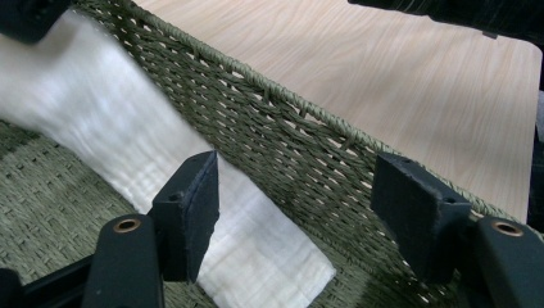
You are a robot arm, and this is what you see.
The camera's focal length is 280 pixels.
Judging from the image, how far is the surface at <490, 185> from the surface at <318, 45>?
Options: 264 mm | 543 mm
264 mm
How far from the camera would you say the surface at <436, 104> is?
Options: 225 mm | 347 mm
347 mm
Is the surface at <218, 295> or is the surface at <490, 185> the farther one from the camera?
Options: the surface at <490, 185> | the surface at <218, 295>
the surface at <490, 185>
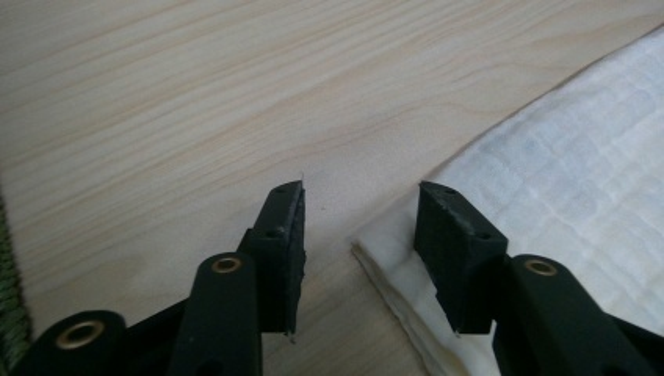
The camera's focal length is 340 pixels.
Judging from the image, how far is the surface at <418, 101> from the surface at <530, 28>?
Options: 71 mm | 51 mm
71 mm
How far from the camera would you say the surface at <55, 180> is?
Options: 130 mm | 1276 mm | 279 mm | 596 mm
130 mm
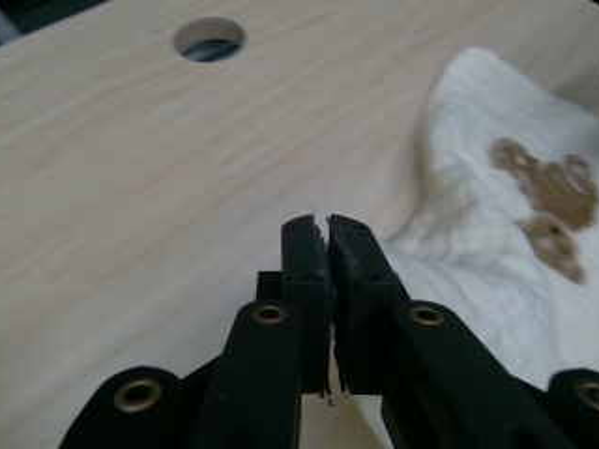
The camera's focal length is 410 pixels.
Judging from the image, how far is the surface at <442, 17> from the surface at <300, 66>?
Options: 120 mm | 304 mm | 191 mm | 484 mm
120 mm
How far from the camera would you say the surface at <0, 347> is?
Options: 171 mm | 283 mm
171 mm
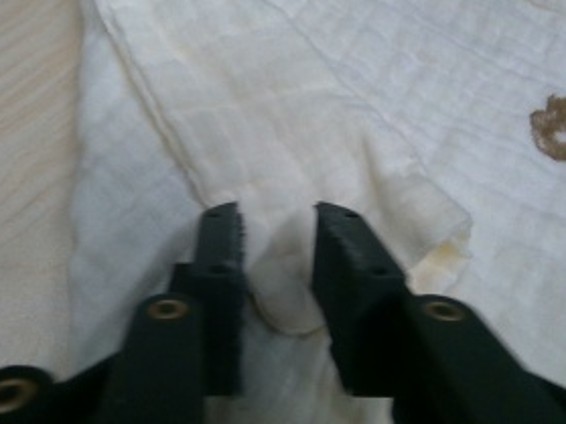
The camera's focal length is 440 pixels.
Judging from the image, how far is the surface at <280, 72> from the surface at <301, 65> in millimetres?
7 mm
How far from the camera would you say the surface at <396, 102> is?
Options: 83 mm | 148 mm
148 mm
